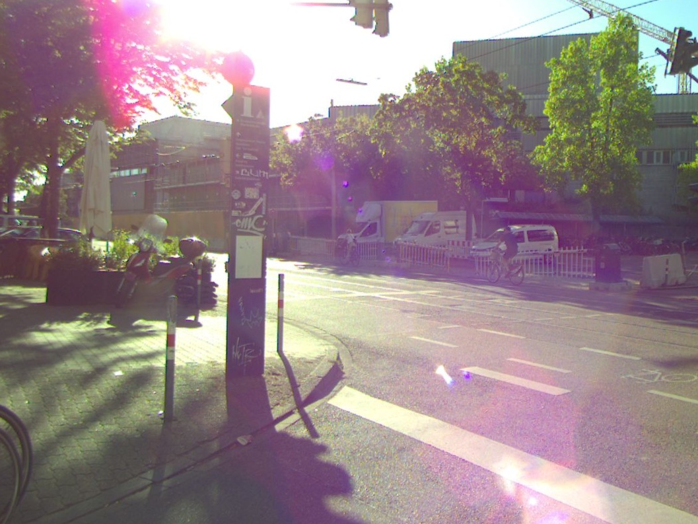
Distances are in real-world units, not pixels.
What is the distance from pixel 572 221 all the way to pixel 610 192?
39.2 ft

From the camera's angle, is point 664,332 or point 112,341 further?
point 664,332

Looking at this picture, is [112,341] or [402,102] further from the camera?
[402,102]

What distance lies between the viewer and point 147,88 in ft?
74.5

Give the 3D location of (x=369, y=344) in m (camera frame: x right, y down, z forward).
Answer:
(0.29, 1.08, 9.01)

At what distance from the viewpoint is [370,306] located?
42.4 ft

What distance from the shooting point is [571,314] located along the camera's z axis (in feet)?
39.4

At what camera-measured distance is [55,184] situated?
21924mm

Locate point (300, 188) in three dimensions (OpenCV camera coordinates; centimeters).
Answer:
(-404, -598, 5493)

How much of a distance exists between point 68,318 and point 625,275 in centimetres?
1962

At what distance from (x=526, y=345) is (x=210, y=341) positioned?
13.6 feet

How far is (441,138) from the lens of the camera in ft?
110

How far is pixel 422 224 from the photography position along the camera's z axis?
3551 cm

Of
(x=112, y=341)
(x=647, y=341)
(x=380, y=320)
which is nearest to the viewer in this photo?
(x=112, y=341)

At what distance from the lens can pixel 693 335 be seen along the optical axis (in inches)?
386

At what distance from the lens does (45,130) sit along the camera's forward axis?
21.8m

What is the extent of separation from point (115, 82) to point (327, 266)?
992 cm

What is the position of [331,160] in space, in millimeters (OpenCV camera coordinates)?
(-1158, -6623, 43694)

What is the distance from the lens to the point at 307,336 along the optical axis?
964 cm

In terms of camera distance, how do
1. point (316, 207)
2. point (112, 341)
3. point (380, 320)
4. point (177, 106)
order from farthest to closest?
point (316, 207) → point (177, 106) → point (380, 320) → point (112, 341)

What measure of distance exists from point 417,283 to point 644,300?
595 centimetres

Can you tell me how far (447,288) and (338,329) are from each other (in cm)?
715

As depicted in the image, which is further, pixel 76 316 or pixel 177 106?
pixel 177 106
